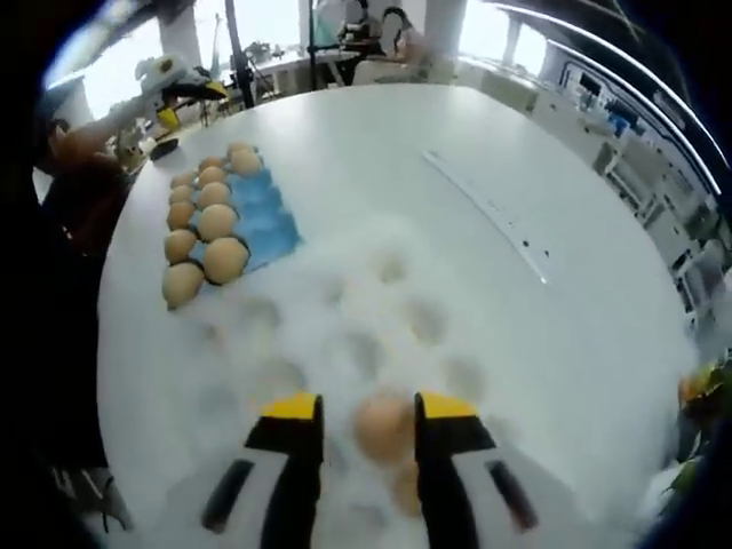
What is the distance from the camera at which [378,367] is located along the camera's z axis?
14.3 centimetres

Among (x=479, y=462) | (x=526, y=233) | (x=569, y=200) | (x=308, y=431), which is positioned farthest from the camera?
(x=569, y=200)

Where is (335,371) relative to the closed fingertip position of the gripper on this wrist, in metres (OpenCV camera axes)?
(-0.032, 0.000, 0.014)

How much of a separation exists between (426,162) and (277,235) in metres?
0.235

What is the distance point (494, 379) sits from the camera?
0.528 ft

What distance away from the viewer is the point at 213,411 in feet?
0.405

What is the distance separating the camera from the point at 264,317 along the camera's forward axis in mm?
156

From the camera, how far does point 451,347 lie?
163 mm

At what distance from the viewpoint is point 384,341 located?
0.503 ft

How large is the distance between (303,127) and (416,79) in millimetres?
2055

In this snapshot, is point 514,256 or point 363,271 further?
point 514,256

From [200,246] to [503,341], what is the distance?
28.1cm

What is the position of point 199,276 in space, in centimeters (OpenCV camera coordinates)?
(-14.1, -0.5, 16.5)

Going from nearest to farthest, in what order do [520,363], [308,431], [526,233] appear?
[308,431]
[520,363]
[526,233]

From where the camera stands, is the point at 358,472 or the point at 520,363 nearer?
the point at 358,472

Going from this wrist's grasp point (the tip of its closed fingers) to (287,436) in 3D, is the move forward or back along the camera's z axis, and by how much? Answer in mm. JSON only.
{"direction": "back", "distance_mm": 57}

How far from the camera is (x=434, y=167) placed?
0.304m

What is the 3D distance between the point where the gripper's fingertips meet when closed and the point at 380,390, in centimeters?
1.2

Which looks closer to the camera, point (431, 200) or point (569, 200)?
point (431, 200)

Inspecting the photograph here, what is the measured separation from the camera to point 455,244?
230mm

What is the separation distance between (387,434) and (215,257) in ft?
0.564

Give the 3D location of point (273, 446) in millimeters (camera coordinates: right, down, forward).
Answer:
(-33, 57, 64)

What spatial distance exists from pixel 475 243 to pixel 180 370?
29.5 cm

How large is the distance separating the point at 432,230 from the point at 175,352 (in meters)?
0.265

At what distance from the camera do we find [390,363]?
145mm

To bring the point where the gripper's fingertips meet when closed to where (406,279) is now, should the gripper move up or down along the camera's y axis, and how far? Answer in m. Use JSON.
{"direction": "up", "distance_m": 0.057}

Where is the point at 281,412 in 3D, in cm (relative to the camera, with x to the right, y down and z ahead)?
(-3.6, 5.4, 8.4)
